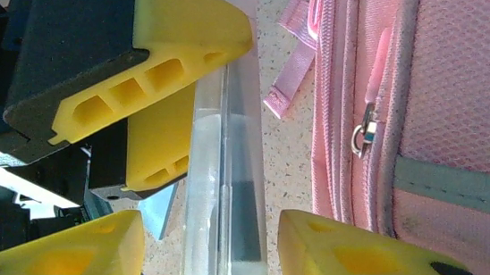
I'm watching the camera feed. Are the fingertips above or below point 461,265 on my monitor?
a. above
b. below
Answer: a
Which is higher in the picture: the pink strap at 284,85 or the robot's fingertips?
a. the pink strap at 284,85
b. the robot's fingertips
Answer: a
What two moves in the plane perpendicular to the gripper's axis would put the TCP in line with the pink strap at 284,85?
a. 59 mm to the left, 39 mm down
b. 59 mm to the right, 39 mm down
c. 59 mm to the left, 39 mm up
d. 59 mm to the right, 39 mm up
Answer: b
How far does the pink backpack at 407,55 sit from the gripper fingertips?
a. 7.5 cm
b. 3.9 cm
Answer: a
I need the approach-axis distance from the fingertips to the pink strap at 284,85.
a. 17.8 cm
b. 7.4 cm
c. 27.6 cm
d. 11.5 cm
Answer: a
